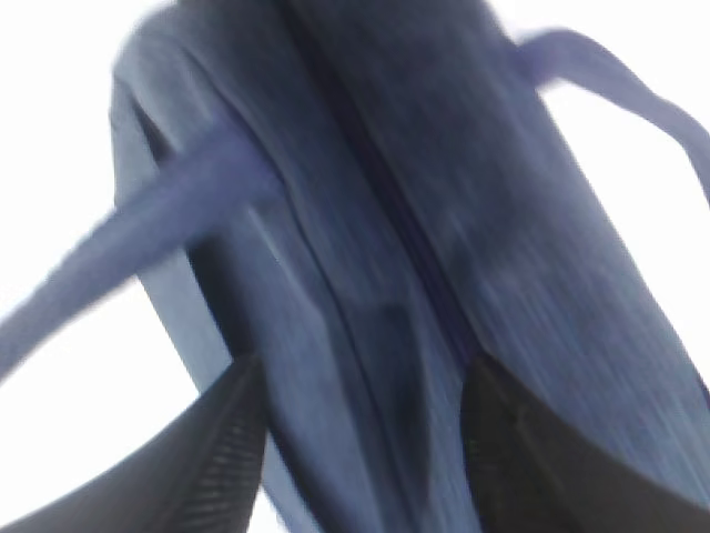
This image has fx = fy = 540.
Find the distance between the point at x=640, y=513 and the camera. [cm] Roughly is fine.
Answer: roughly 6 centimeters
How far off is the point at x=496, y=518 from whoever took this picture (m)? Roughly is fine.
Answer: roughly 0.10 meters
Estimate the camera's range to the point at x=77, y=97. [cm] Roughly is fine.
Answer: roughly 28 centimeters
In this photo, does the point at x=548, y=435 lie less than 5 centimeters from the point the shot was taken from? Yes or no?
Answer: no
